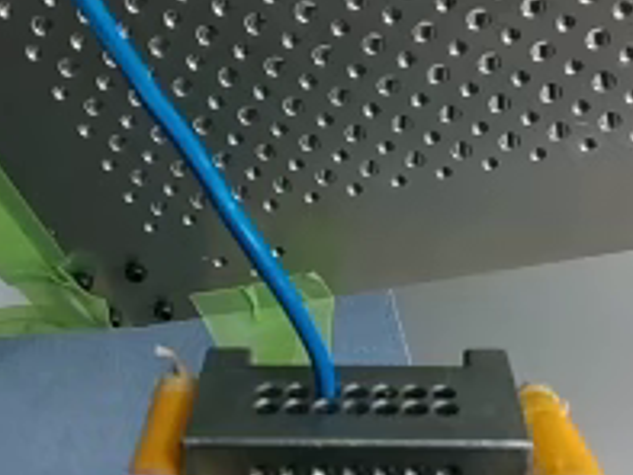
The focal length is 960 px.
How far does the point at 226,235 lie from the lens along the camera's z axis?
45.1cm

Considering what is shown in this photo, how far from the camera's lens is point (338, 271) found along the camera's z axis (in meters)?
0.465

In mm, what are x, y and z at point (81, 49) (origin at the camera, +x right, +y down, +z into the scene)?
(-91, -73, 384)

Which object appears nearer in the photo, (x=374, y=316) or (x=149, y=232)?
(x=149, y=232)

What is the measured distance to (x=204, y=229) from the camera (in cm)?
45.0

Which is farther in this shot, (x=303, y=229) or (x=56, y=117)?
(x=303, y=229)

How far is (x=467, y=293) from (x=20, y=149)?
0.487 metres

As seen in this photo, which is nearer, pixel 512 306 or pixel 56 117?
pixel 56 117

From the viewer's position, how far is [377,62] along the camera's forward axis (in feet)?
1.229

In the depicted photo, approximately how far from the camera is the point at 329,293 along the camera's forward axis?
47.8 cm

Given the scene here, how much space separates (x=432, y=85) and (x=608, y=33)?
6.8cm

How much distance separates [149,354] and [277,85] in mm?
310

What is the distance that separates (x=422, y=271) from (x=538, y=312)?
39.0 centimetres

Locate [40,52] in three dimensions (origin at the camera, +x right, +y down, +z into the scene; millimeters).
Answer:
(-110, -73, 391)

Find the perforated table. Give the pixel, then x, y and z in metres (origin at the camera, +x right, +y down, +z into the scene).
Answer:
[557, 65], at (0.092, -0.065, 0.368)

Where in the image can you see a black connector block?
(351,415)

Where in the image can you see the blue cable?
[142,85]

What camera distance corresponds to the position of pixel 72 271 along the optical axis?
48.2 cm

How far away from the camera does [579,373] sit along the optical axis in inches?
32.13

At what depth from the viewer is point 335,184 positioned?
0.423 metres
